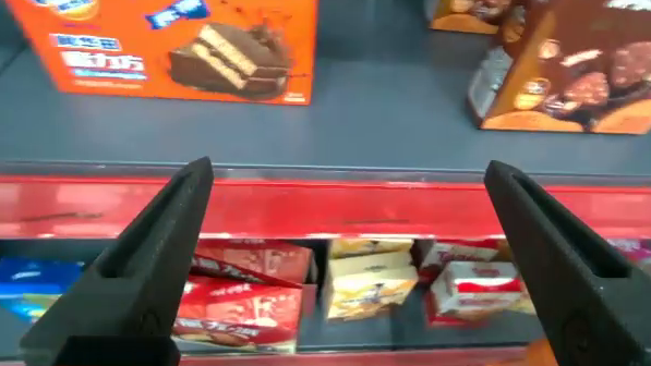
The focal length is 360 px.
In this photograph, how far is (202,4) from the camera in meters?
0.232

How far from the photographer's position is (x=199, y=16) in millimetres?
237

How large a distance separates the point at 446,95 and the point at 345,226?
15.3 cm

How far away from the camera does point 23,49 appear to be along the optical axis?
29.8 centimetres

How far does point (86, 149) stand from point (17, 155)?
40 mm

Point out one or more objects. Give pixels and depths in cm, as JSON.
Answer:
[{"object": "brown chocolate-snack box", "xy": [590, 61], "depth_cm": 23.1}, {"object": "orange wafer box", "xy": [181, 40], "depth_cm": 24.9}]

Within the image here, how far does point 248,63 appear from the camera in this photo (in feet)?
0.857

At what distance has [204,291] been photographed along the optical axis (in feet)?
1.666

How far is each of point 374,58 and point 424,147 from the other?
0.122m

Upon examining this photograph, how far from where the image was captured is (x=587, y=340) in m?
0.074

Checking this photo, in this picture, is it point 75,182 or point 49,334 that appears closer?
point 49,334

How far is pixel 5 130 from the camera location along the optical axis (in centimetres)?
24.1

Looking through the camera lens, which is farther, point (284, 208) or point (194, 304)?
point (194, 304)

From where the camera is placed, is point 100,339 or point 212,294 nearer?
point 100,339

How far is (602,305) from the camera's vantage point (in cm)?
7.0

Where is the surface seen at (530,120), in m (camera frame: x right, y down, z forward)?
(0.154, -0.047, 0.267)

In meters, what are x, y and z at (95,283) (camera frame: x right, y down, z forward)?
(-0.047, 0.020, 0.072)

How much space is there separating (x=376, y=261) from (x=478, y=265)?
6.15 inches
